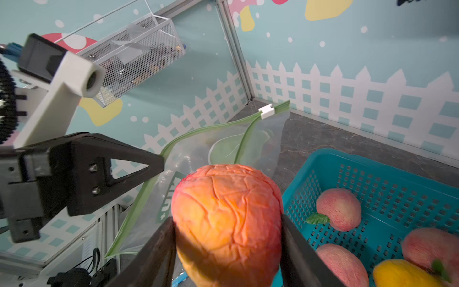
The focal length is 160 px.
Work out how far the yellow fruit at [394, 273] is from the camera's viewpoint. Report lengths in mm. Just the number.
=> 220
How should the TCP move vertically in its camera image, up or down, to point straight at the yellow fruit at [394, 273]?
=> down
Is the teal basket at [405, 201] leftward or rightward of the gripper?
=> right
what's the forward distance to the teal basket from the fingertips along the gripper's pointing direction
Report lengths in mm. Just the number.
=> 130
